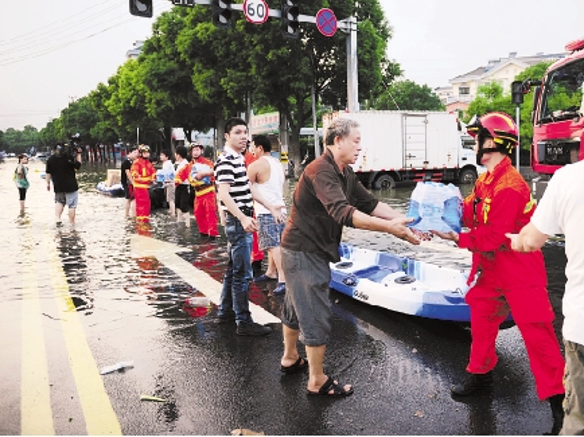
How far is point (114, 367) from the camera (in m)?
4.33
